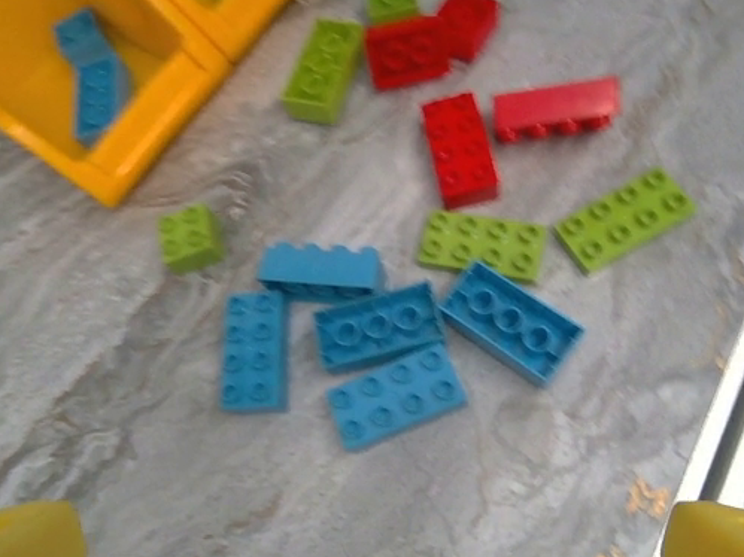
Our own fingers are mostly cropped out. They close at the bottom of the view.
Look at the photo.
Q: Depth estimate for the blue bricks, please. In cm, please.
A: ~30.1 centimetres
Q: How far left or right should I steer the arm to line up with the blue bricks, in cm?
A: Right 0.4 centimetres
